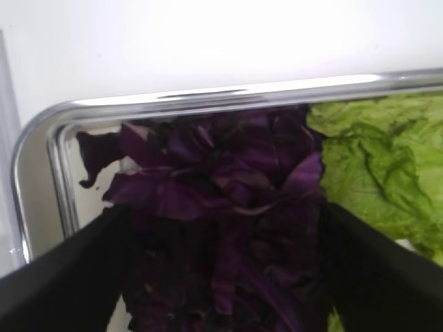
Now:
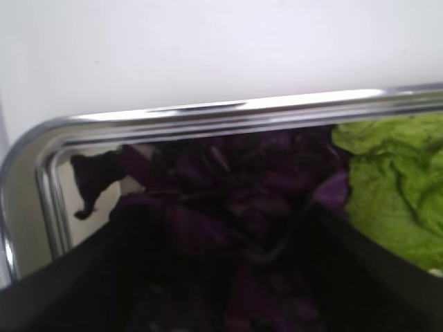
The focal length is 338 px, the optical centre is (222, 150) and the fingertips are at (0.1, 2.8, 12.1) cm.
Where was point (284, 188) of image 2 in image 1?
[264, 164]
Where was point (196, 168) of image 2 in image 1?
[186, 146]
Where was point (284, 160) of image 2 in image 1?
[264, 139]
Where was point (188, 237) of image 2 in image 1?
[178, 208]
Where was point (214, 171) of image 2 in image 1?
[201, 149]
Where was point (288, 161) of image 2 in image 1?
[267, 140]
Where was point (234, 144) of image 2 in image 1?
[218, 124]
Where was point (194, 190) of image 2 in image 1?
[183, 166]
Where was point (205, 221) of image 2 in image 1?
[193, 193]
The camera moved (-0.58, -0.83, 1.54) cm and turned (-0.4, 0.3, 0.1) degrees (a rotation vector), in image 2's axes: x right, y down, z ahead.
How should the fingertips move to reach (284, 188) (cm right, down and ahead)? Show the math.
In image 1: (264, 164)
Lens distortion: small
Corrected for the turn = (264, 164) rotated by (0.4, -0.3, -0.1) degrees = (262, 162)
Disparity in y = 162 - 188 = -26 px
Pixels from centre = 162 - 150 = 12 px
Depth = (focal length · move down - pixels from centre · move ahead) / disparity = (338 · (-0.83) - 12 · 1.54) / (-26) = (-280.54 - 18.48) / (-26) = -299.02 / (-26) = 11.5 cm
Right of the camera = (x - centre x) · depth / focal length = (284 - 222) · 11.5 / 338 = 2.1 cm
Down from the camera = (y - centre y) · depth / focal length = (188 - 150) · 11.5 / 338 = 1.3 cm
Offset = (right, down, depth) - fingertips = (2.1, 1.3, 11.5) - (0.1, 2.8, 12.1) = (2.0, -1.5, -0.6) cm
Between the fingers? maybe
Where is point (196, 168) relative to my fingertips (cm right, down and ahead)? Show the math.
In image 1: (186, 146)
Lens distortion: small
Corrected for the turn = (186, 146) rotated by (0.4, -0.3, -0.1) degrees = (184, 144)
Disparity in y = 144 - 168 = -24 px
Pixels from centre = 144 - 150 = -6 px
Depth = (focal length · move down - pixels from centre · move ahead) / disparity = (338 · (-0.83) - (-6) · 1.54) / (-24) = (-280.54 - (-9.24)) / (-24) = -271.3 / (-24) = 11.3 cm
Right of the camera = (x - centre x) · depth / focal length = (196 - 222) · 11.3 / 338 = -0.9 cm
Down from the camera = (y - centre y) · depth / focal length = (168 - 150) · 11.3 / 338 = 0.6 cm
Offset = (right, down, depth) - fingertips = (-0.9, 0.6, 11.3) - (0.1, 2.8, 12.1) = (-1.0, -2.2, -0.8) cm
Between the fingers? no
